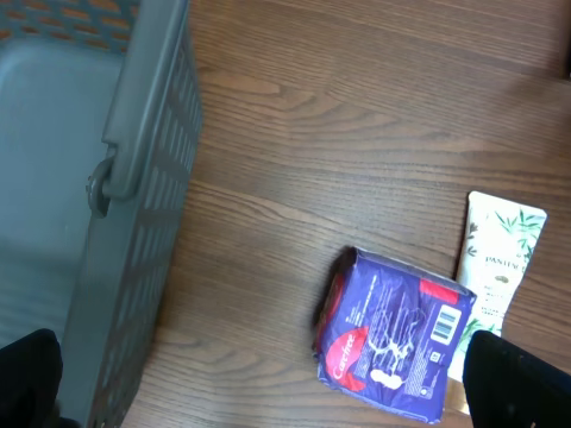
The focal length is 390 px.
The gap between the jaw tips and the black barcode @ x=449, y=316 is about 31.3 centimeters.
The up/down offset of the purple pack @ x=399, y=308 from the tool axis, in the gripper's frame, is 15.6 centimeters down.
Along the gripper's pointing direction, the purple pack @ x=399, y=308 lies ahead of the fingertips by 20.5 centimeters.
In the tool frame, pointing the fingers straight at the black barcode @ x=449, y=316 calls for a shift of 17.5 centimeters right and 16.3 centimeters down.
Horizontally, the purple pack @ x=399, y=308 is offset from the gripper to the right.
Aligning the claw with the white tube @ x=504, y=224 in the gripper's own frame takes 24.9 centimeters right and 10.4 centimeters down.
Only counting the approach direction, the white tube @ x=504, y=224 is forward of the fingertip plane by 27.1 centimeters.
